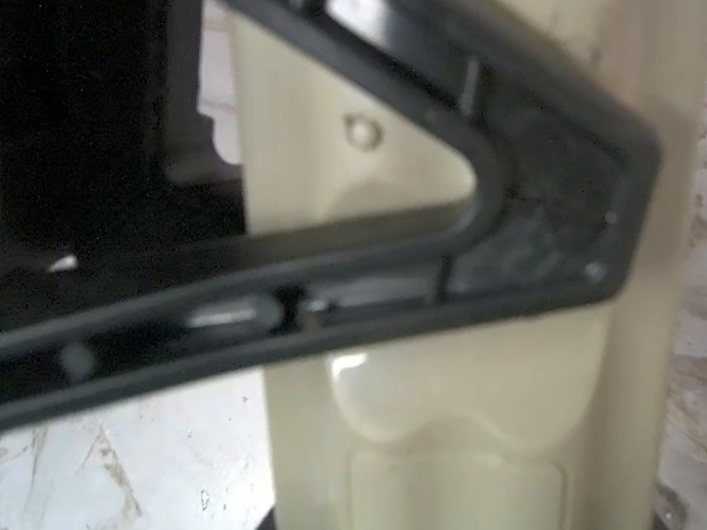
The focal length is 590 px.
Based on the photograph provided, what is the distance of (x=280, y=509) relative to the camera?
0.254 feet

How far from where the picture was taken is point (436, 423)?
2.54 inches

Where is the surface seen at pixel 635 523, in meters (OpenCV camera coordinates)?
(0.034, 0.029, 0.068)

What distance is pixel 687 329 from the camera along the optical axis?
0.587ft

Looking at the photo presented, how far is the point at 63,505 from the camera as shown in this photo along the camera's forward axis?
0.251 metres

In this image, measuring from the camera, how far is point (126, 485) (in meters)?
0.243

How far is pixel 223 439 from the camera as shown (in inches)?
9.18

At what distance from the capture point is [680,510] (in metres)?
0.169

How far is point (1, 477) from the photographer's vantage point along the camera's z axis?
0.266 metres

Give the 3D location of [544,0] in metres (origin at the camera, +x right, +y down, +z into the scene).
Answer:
(0.018, -0.023, 0.051)

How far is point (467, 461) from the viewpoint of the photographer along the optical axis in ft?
0.213
